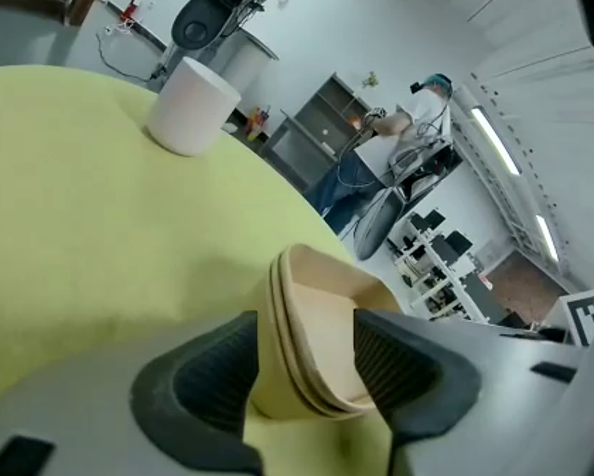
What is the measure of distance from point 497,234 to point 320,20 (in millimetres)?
5639

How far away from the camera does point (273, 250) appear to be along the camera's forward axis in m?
0.233

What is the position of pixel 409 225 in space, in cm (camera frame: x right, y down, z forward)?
(243.5, -22.2, 430.2)

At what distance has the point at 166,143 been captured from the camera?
0.193m

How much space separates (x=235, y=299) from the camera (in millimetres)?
150

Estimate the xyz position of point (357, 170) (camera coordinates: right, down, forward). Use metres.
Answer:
(0.327, -0.362, 1.096)

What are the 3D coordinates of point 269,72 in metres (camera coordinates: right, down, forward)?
(-0.280, -1.557, 1.679)

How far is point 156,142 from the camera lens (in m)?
0.191

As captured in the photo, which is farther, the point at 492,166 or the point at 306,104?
the point at 492,166

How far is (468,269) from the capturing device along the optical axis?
2.355m

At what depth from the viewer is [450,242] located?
2.925 metres

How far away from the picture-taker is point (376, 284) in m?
0.173

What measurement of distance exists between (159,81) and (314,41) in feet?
4.622

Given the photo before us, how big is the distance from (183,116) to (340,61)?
208.3 centimetres

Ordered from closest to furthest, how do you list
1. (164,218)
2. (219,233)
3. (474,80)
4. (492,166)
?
(164,218) → (219,233) → (474,80) → (492,166)

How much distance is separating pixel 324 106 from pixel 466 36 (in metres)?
1.682

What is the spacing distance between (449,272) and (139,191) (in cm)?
324.5

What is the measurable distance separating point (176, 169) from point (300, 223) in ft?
0.656

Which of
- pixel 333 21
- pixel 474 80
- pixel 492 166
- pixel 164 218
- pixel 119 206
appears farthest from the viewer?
pixel 492 166

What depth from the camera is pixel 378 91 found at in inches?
63.55

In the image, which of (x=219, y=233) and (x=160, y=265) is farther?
(x=219, y=233)

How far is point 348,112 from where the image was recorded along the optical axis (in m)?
1.704
